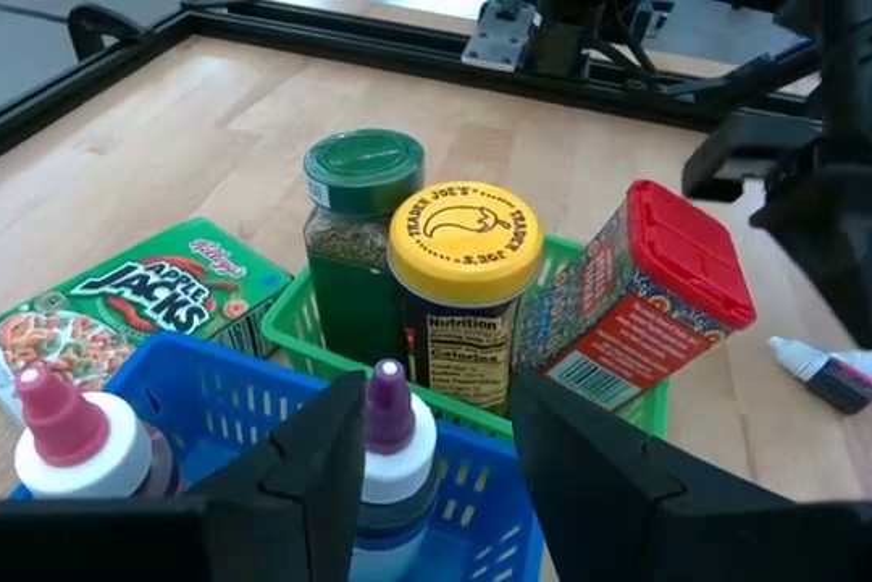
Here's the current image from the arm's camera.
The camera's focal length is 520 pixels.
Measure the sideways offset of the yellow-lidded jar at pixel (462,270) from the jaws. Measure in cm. Maybe 1.2 centimetres right.
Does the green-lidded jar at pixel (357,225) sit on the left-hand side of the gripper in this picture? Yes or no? Yes
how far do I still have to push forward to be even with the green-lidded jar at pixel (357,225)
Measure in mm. Close to 90 millimetres.
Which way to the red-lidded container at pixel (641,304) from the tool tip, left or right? Looks like right.
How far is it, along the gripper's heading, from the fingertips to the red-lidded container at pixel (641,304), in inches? That'd be 2.6 inches.
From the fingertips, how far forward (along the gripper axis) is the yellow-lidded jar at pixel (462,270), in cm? 4.8 centimetres forward.
